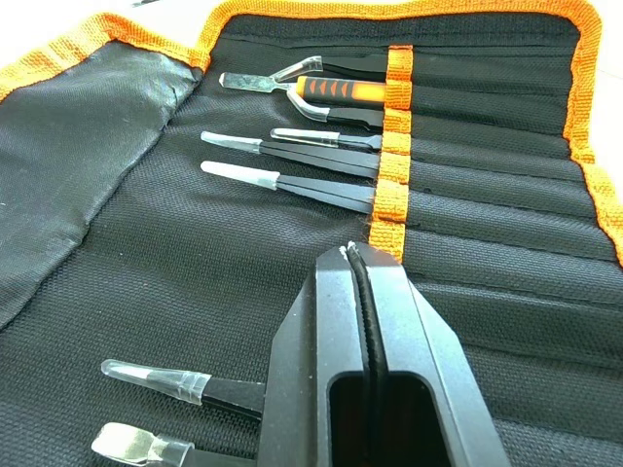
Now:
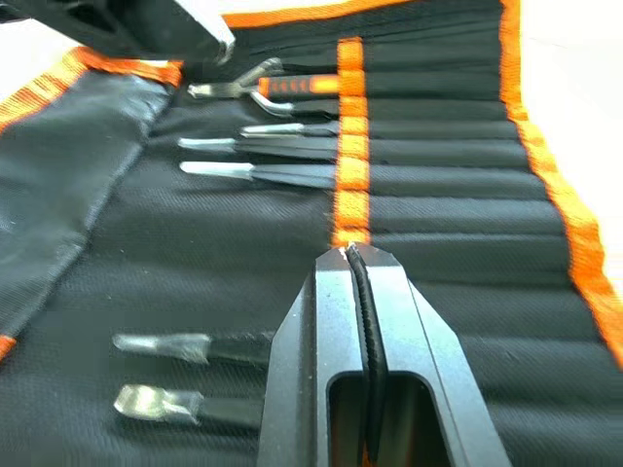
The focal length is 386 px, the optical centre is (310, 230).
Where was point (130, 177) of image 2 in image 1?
[142, 169]
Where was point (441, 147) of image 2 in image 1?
[492, 182]
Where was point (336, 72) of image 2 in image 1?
[383, 81]
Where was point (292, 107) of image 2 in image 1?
[330, 112]
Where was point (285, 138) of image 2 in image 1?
[319, 147]
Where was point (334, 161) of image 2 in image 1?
[370, 182]
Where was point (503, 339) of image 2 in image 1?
[552, 431]
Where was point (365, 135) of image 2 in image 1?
[408, 156]
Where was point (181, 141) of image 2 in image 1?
[203, 135]
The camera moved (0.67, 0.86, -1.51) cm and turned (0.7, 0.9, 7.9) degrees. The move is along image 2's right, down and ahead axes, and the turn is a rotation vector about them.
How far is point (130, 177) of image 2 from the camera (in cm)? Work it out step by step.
Match in image 1: (142, 169)
Lens distortion: small
With the camera's turn undone = (142, 169) rotated by (-0.7, -0.9, -7.9) degrees = (128, 198)
Parallax in y = 198 − 177 = 21 px
Pixels from centre = 198 − 230 = -32 px
Depth = (focal length × move down − pixels from centre × move ahead) / parallax = (386 × 0.86 − (-32) × (-1.51)) / 21 = (331.96 − 48.32) / 21 = 283.64 / 21 = 13.5 cm
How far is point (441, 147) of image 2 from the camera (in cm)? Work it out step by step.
Match in image 1: (492, 182)
Lens distortion: small
With the camera's turn undone = (492, 182) rotated by (-0.7, -0.9, -7.9) degrees = (476, 163)
Parallax in x = 476 − 441 = 35 px
Pixels from centre = 476 − 310 = 166 px
Depth = (focal length × move right − pixels from centre × move ahead) / parallax = (386 × 0.67 − 166 × (-1.51)) / 35 = (258.62 − (-250.66)) / 35 = 509.28 / 35 = 14.6 cm
